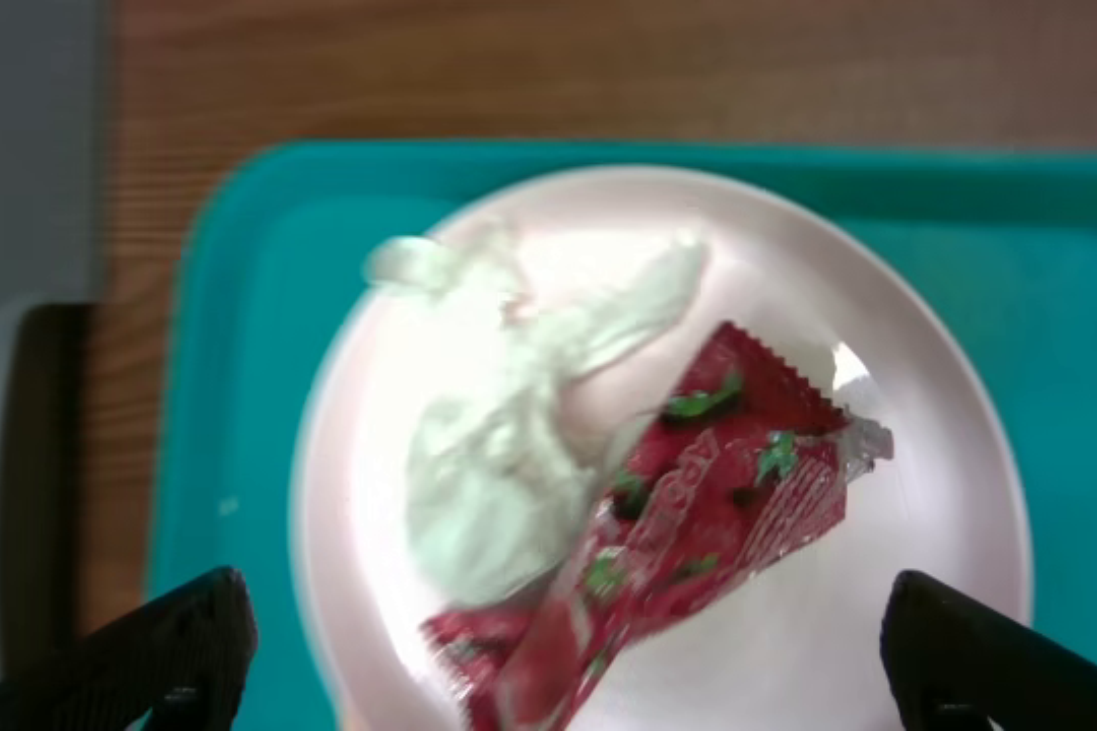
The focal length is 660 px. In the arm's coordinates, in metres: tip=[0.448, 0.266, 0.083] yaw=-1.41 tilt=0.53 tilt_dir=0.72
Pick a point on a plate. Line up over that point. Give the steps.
Plate: at (766, 662)
Spot straight below the gripper: (634, 528)
Gap right in the image ≈ 0.027 m
Gap up in the image ≈ -0.039 m
Image right, in the arm's axes = (cos(yaw), sin(yaw)) = (cos(-1.41), sin(-1.41)) = (0.160, -0.987)
Image up, in the arm's axes = (-sin(yaw), cos(yaw)) = (0.987, 0.160)
Move = gap right * image right + gap up * image up = 0.027 * (0.160, -0.987) + (-0.039) * (0.987, 0.160) = (-0.034, -0.033) m
Goal = tip + move = (0.448, 0.266) + (-0.034, -0.033) = (0.414, 0.233) m
Length of the move = sqrt((-0.034)^2 + (-0.033)^2) = 0.047 m
Lined up to begin with (within 0.02 m)? 0.047 >= 0.02, so no
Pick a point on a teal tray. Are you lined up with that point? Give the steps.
Teal tray: at (1055, 250)
Spot straight below the gripper: (634, 528)
Gap right in the image ≈ 0.090 m
Gap up in the image ≈ 0.061 m
Image right, in the arm's axes = (cos(yaw), sin(yaw)) = (cos(-1.41), sin(-1.41)) = (0.160, -0.987)
Image up, in the arm's axes = (-sin(yaw), cos(yaw)) = (0.987, 0.160)
Move = gap right * image right + gap up * image up = 0.090 * (0.160, -0.987) + 0.061 * (0.987, 0.160) = (0.075, -0.079) m
Goal = tip + move = (0.448, 0.266) + (0.075, -0.079) = (0.523, 0.187) m
Length of the move = sqrt(0.075^2 + (-0.079)^2) = 0.109 m
Lined up (within 0.02 m)? 0.109 >= 0.02, so no
